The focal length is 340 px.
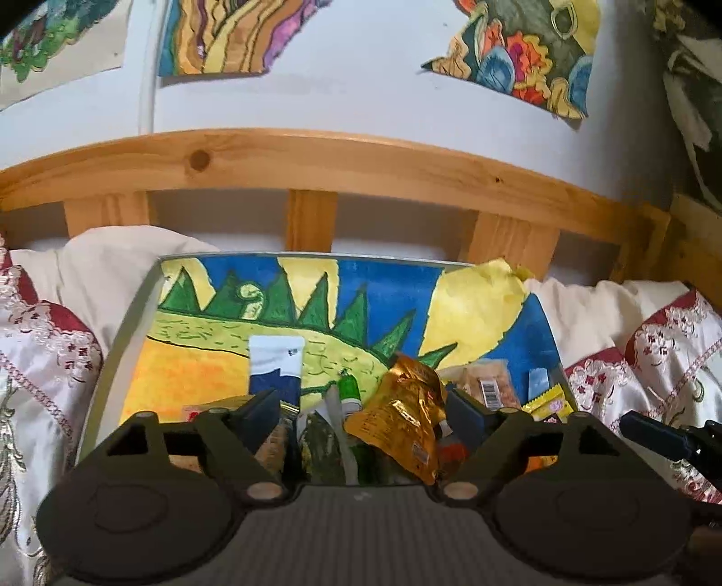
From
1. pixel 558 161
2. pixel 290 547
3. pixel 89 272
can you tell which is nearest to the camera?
pixel 290 547

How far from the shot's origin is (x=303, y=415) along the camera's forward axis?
196 millimetres

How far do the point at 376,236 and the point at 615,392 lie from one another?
277mm

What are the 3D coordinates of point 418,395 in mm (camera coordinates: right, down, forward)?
(39, 57, 225)

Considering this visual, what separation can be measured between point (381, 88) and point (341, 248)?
18.4cm

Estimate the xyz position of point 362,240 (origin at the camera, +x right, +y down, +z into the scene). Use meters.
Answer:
(-0.001, -0.072, 0.329)

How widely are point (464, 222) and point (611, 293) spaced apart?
0.637 ft

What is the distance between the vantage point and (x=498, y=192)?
0.31 metres

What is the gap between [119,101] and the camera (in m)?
0.25

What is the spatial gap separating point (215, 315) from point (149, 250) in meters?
0.10

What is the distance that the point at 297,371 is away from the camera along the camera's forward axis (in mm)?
243

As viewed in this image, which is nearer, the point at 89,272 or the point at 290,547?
the point at 290,547

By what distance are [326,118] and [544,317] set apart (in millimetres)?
295

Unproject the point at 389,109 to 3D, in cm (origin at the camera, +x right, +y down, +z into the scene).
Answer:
(2.8, -22.1, 31.5)

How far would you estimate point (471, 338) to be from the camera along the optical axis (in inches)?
11.56

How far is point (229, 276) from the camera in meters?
0.29

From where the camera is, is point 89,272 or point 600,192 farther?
point 600,192

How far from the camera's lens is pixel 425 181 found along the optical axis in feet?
0.97

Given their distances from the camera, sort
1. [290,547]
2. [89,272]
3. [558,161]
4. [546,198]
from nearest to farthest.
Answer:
[290,547] < [89,272] < [546,198] < [558,161]

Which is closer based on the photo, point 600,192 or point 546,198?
point 546,198

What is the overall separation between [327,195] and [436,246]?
0.417 feet

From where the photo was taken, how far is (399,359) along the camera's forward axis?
0.26m

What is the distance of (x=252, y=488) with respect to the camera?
0.193 feet
